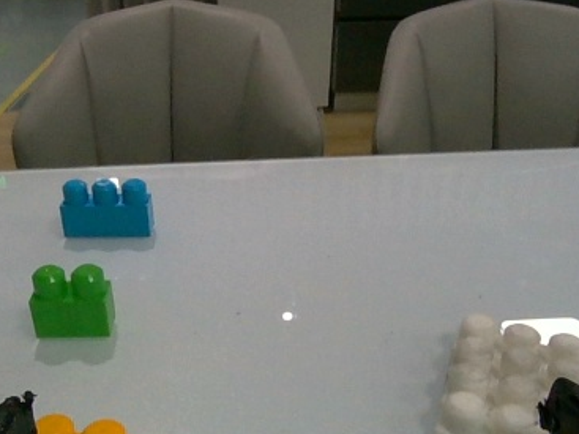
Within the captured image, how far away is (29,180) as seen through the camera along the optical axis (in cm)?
82.6

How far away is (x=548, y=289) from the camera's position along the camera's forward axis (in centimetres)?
61.6

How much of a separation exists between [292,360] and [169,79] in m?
0.685

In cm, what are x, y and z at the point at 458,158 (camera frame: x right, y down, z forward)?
(23.2, -8.0, 91.4)

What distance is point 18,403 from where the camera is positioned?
0.090m

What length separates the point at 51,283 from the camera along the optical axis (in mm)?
500

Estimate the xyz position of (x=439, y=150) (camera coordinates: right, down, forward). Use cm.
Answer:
(24.8, -11.0, 110.0)

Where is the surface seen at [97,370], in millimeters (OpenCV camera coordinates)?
(-155, 123, 488)

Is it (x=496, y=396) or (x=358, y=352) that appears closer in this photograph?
(x=496, y=396)

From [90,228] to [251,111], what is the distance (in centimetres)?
42.8

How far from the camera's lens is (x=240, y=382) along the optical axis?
48.3cm

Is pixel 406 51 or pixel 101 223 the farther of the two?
pixel 406 51

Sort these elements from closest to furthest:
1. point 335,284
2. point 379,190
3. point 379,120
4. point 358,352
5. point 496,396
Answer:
1. point 496,396
2. point 358,352
3. point 335,284
4. point 379,190
5. point 379,120

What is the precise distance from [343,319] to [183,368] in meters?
0.151

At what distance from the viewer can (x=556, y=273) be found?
2.112 ft

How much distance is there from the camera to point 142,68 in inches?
41.23

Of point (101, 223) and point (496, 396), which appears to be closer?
point (496, 396)

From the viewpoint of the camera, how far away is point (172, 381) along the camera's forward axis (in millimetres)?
481

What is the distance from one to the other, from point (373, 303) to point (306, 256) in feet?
0.337

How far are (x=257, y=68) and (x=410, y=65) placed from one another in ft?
0.809

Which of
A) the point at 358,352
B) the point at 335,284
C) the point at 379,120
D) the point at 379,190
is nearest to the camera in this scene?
the point at 358,352

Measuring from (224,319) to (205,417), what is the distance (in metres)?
0.122

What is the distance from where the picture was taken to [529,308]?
1.924 ft
